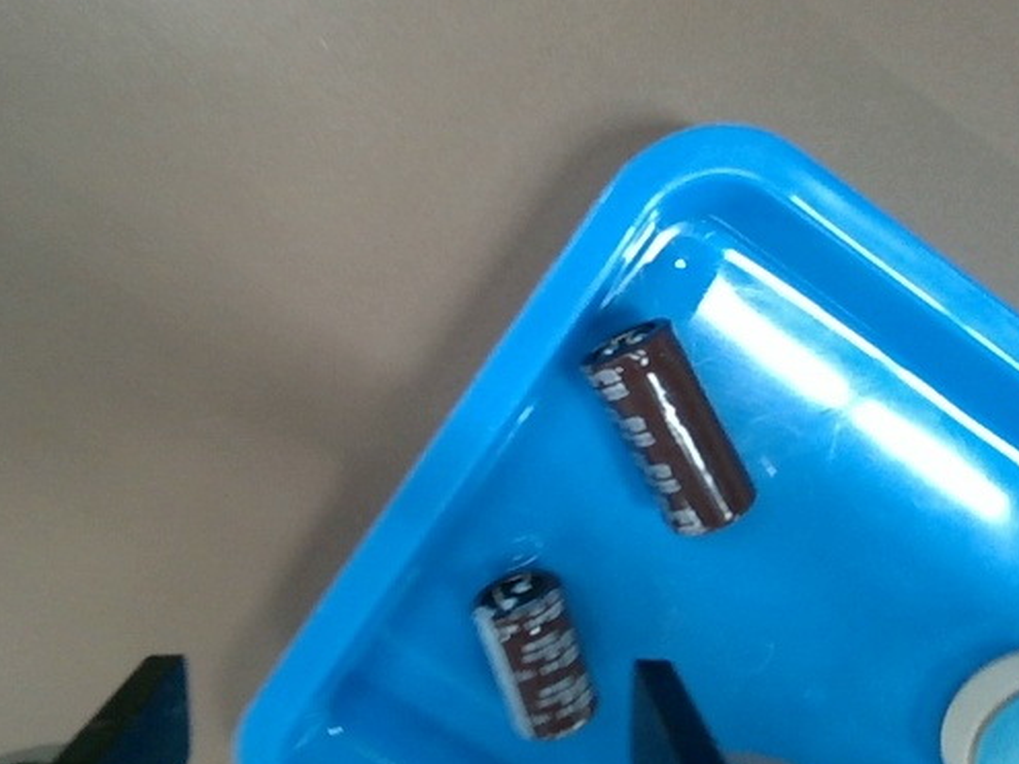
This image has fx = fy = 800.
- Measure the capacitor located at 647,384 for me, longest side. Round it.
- 0.06 m.
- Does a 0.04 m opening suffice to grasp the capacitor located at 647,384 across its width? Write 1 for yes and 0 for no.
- 1
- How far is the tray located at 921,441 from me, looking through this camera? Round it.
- 0.26 m.
